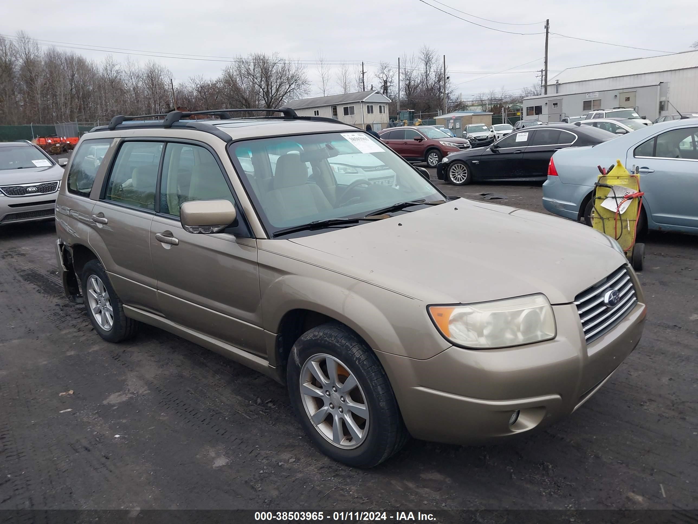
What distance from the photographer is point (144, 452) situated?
3.16 m

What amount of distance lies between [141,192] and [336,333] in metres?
2.22

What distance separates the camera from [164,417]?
3545mm

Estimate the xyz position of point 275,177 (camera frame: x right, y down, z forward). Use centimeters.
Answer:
(-47, -54, 342)

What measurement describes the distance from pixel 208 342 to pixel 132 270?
1005 mm

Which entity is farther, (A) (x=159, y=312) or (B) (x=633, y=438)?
(A) (x=159, y=312)

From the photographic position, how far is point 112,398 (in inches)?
152

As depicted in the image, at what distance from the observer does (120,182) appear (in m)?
4.36

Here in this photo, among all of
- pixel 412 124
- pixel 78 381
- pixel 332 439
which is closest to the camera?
pixel 332 439

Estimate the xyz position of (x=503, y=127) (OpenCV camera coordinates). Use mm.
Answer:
(10094, -8785, 34969)

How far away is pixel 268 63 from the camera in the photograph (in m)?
59.9

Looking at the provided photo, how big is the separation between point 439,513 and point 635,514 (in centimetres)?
88

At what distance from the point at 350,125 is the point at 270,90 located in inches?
2345

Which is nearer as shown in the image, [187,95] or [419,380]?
[419,380]

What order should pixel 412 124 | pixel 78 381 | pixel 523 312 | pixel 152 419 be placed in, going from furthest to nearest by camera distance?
pixel 412 124 → pixel 78 381 → pixel 152 419 → pixel 523 312

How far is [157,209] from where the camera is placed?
3.88 meters

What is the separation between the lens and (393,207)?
356 cm

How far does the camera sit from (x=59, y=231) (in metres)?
5.16

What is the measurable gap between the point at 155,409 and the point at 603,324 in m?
2.86

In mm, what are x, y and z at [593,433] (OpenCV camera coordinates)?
(1393, 980, 3057)

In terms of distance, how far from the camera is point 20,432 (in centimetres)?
346

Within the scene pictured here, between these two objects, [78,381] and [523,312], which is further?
[78,381]

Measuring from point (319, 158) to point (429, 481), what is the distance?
2.18m
